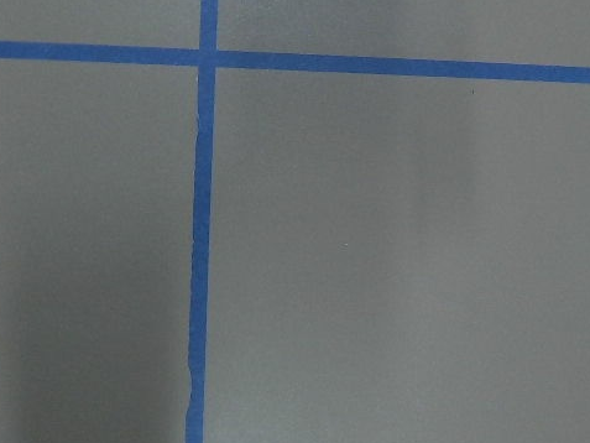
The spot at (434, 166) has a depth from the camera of 338 mm.
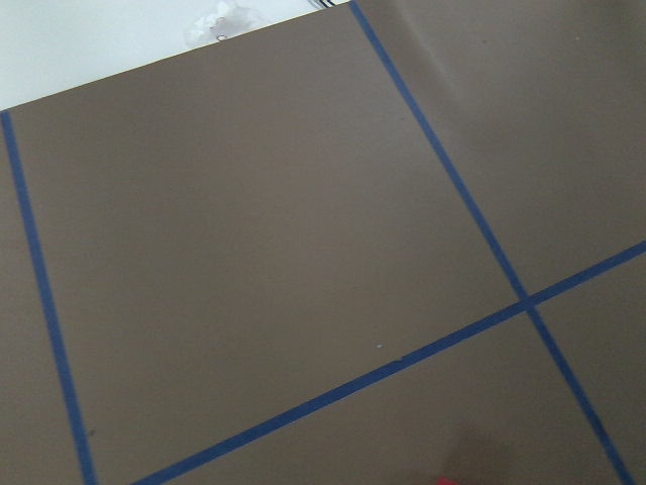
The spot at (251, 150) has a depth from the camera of 484 mm.
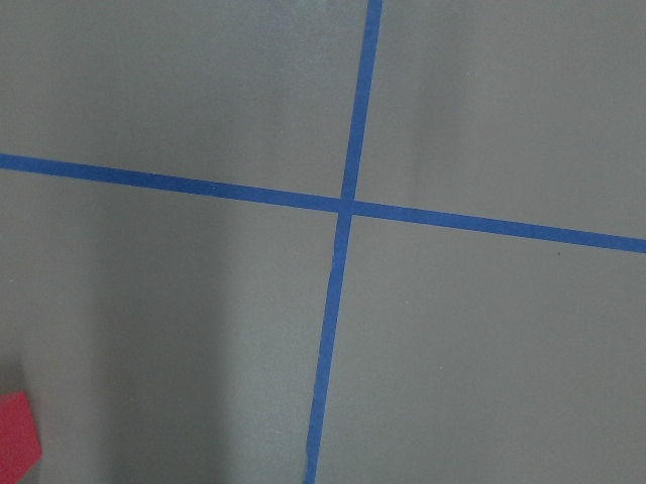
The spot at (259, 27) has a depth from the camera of 312 mm.
